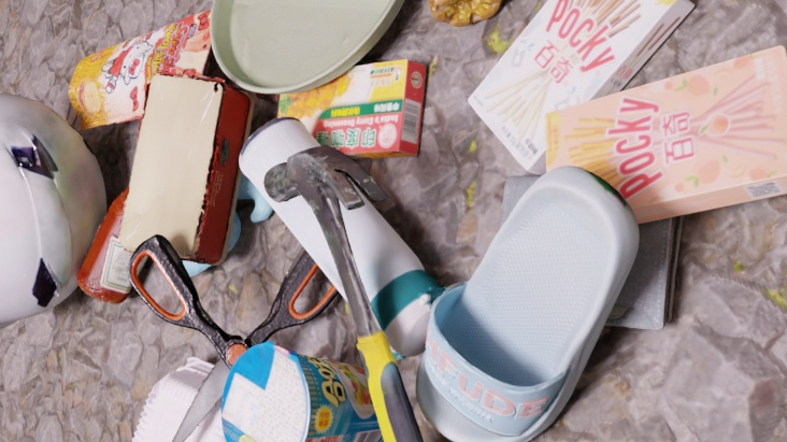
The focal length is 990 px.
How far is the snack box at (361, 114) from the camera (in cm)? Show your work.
Edges: (277, 111), (423, 110)
Actual size across the view ≈ 12.7 cm
Size in the image = √((423 − 277)² + (111 − 110)²) = 146 px
Distance = focal length × actual size / size in the image = 990 × 12.7 / 146 = 86.1 cm
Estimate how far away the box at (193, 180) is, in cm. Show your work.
Edges: (216, 79), (182, 259)
Actual size across the view ≈ 16.7 cm
Size in the image = √((216 − 182)² + (259 − 79)²) = 183 px
Distance = focal length × actual size / size in the image = 990 × 16.7 / 183 = 90.3 cm
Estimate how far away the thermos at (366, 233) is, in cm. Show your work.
Edges: (253, 131), (424, 341)
Actual size across the view ≈ 21.7 cm
Size in the image = √((424 − 253)² + (341 − 131)²) = 271 px
Distance = focal length × actual size / size in the image = 990 × 21.7 / 271 = 79.3 cm
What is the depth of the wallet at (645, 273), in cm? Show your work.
Edges: (502, 222), (675, 276)
Actual size across the view ≈ 12.3 cm
Size in the image = √((675 − 502)² + (276 − 222)²) = 181 px
Distance = focal length × actual size / size in the image = 990 × 12.3 / 181 = 67.3 cm
